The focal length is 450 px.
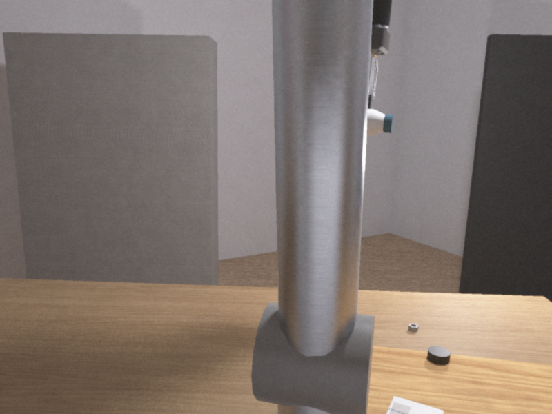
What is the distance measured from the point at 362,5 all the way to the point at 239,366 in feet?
1.821

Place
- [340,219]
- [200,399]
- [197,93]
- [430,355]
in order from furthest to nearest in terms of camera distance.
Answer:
[197,93] → [430,355] → [200,399] → [340,219]

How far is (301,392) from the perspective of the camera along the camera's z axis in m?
0.421

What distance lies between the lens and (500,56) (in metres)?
2.188

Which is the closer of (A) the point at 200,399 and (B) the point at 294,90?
(B) the point at 294,90

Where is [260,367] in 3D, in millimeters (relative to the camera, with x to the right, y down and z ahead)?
(-15, 151, 427)

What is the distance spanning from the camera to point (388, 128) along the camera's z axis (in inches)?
28.86

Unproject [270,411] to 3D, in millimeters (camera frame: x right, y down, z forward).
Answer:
(-8, 269, 597)

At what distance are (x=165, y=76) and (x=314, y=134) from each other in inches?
69.71

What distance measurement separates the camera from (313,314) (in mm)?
401

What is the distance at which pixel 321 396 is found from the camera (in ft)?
1.367

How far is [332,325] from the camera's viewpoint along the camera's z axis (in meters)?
0.406

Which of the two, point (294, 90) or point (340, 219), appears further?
point (340, 219)

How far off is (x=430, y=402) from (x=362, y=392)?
0.276m

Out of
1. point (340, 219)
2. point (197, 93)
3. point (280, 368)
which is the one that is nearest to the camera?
point (340, 219)

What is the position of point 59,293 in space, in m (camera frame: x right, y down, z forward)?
(-0.457, 0.183, 0.958)

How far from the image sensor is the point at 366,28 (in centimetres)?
33.2

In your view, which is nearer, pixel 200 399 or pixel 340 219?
pixel 340 219

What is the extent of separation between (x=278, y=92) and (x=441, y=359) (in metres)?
0.551

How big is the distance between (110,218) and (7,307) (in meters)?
1.249

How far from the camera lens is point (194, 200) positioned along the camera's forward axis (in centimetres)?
207.2

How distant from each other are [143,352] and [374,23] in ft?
2.081

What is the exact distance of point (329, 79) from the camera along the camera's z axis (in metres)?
0.329
